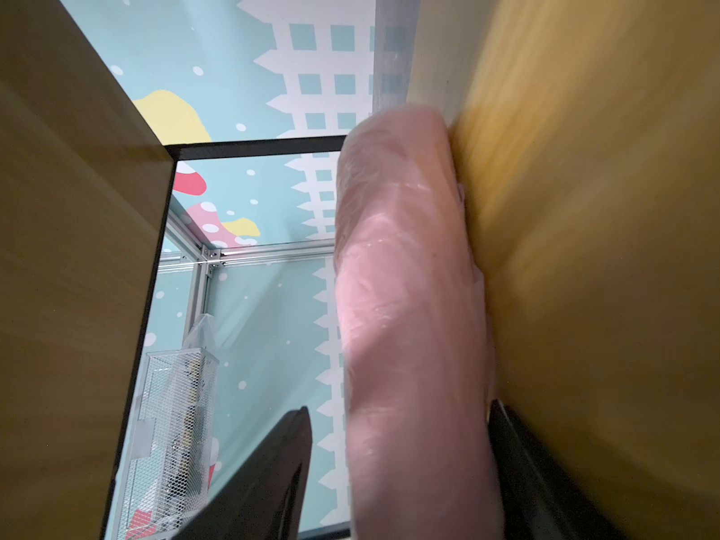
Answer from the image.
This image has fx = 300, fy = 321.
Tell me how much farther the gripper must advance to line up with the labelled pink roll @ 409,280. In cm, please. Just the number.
0.9
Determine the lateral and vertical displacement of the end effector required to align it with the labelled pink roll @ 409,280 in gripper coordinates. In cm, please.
right: 0.3, then up: 4.7
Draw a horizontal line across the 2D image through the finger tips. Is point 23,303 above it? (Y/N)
Y
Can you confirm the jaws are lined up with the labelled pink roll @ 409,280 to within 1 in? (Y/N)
N
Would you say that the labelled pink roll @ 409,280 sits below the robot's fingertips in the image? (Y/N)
N
